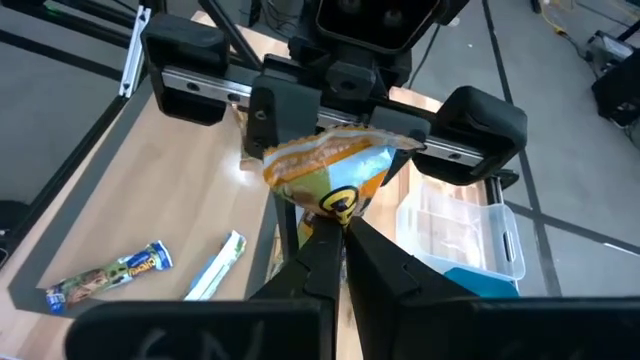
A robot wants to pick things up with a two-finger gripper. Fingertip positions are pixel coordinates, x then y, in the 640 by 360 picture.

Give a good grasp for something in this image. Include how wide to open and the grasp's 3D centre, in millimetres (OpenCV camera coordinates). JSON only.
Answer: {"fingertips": [[207, 258], [235, 275]], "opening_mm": 46, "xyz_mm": [-137, 124, 458]}

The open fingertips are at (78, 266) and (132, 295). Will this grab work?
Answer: Yes

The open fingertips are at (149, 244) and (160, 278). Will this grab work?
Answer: No

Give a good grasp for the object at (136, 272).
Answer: [[109, 258], [119, 295]]

